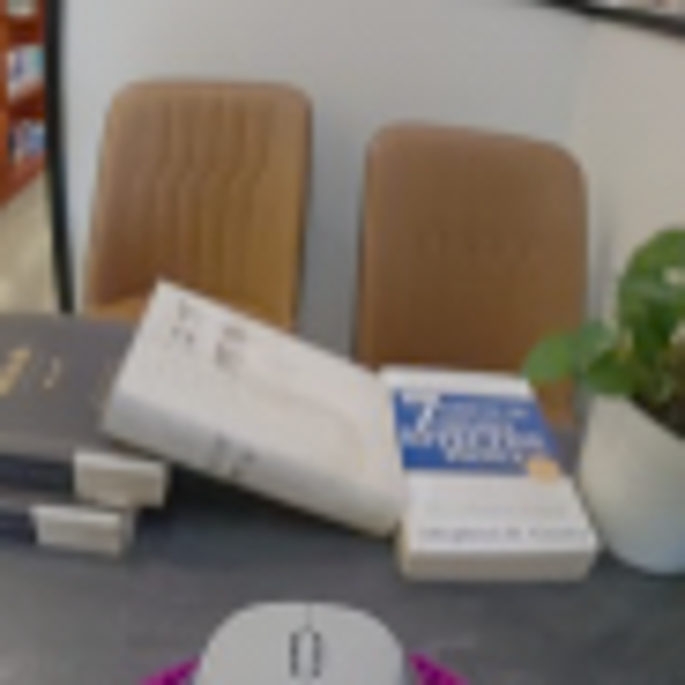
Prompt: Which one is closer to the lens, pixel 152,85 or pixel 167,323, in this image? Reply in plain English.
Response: Going with pixel 167,323.

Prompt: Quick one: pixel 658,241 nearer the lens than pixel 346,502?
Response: Yes

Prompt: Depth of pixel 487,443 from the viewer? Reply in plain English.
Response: 50.6 centimeters or so.

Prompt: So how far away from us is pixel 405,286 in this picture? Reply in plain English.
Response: Approximately 102.7 centimeters.

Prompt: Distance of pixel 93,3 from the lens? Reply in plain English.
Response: Depth: 115.7 centimeters.

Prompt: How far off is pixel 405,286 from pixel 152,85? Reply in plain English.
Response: roughly 62.9 centimeters

